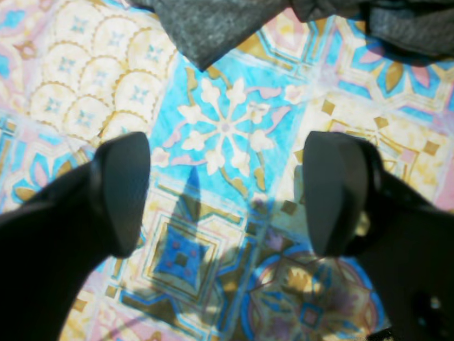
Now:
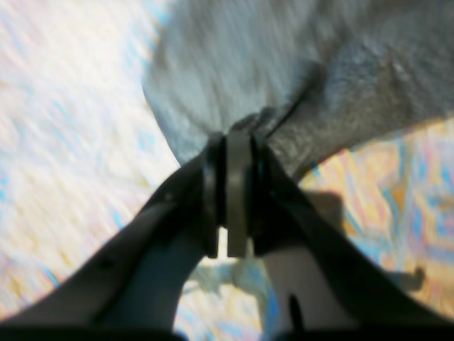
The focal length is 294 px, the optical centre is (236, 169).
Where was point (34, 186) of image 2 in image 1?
out of view
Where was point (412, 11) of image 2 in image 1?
out of view
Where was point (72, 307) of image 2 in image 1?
on the gripper
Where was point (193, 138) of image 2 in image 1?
out of view
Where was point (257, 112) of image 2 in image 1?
out of view
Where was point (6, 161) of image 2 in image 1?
out of view
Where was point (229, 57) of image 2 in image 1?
out of view
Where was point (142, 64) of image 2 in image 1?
out of view
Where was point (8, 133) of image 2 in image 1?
out of view
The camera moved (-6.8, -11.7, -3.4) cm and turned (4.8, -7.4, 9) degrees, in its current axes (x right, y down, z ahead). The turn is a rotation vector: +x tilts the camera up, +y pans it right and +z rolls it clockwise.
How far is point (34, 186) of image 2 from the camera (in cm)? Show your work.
In image 1: out of view, so can't triangulate
Depth by eye ≈ 29.5 cm
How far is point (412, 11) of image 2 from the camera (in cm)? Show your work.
In image 1: out of view, so can't triangulate
Depth by eye ≈ 22.4 cm
